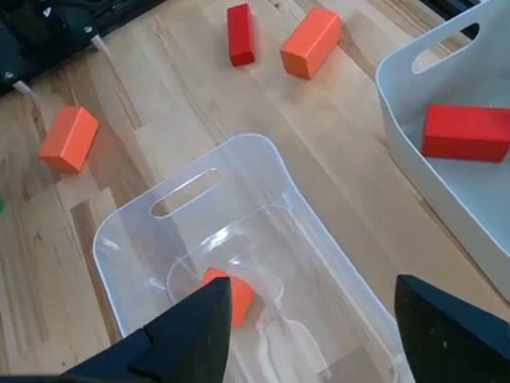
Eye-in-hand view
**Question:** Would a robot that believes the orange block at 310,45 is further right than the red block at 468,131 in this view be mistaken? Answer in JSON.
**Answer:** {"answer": "yes"}

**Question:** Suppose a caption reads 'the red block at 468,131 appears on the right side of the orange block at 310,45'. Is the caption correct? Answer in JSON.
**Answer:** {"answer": "yes"}

